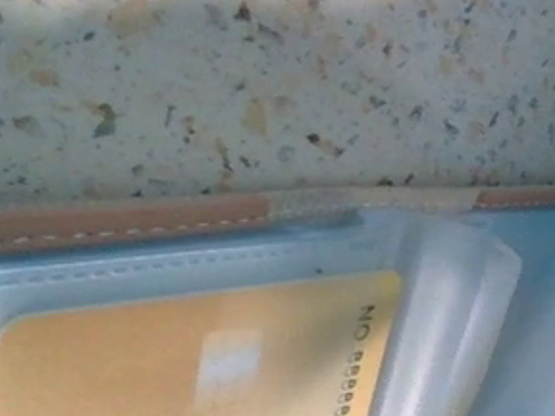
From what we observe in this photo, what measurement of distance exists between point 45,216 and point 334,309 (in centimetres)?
4.1

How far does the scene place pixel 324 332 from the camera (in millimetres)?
103

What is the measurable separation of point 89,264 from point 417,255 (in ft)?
0.17

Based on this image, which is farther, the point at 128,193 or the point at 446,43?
the point at 446,43

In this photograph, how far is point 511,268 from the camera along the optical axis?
0.13 m

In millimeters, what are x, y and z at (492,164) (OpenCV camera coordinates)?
(37, -8, 128)

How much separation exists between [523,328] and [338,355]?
0.05m

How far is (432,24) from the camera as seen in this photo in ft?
0.35

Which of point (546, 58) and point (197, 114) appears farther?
point (546, 58)

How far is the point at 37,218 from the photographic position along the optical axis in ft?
0.26

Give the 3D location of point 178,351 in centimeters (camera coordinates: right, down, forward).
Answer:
(-1.1, 1.7, 8.8)

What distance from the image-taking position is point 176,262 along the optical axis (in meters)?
0.09

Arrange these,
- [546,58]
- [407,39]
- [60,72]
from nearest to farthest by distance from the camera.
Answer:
[60,72]
[407,39]
[546,58]

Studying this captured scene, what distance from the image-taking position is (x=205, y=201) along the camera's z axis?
92 millimetres

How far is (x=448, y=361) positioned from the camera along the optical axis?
12.8 centimetres

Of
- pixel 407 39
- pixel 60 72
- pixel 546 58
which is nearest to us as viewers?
pixel 60 72

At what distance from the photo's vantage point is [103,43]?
0.08 metres

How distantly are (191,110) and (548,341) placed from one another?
3.85 inches

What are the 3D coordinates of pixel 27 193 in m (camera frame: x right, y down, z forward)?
(-0.026, -0.001, 0.082)

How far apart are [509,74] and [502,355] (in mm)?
54

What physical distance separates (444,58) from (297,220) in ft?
0.12

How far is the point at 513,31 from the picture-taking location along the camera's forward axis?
0.12 metres

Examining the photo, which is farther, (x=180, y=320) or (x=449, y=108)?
(x=449, y=108)
